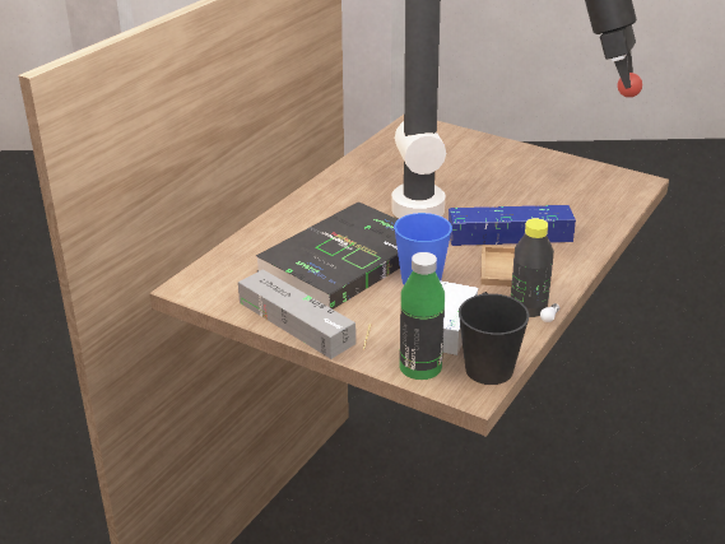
> For the log: distance between the box @ (x=297, y=314) and the bottle @ (x=422, y=320), in cm? A rough figure will do. Number only.
19
> Range to the bottle @ (x=422, y=320), in cm? A rough figure will do. Number only.
125
> Find the distance between the box @ (x=297, y=314) and the camera. Give it in cm. A rough figure will do. Number only.
136
> Which sits further from the lens, the cup @ (x=422, y=231) or the spot at pixel (x=561, y=350)?
spot at pixel (x=561, y=350)
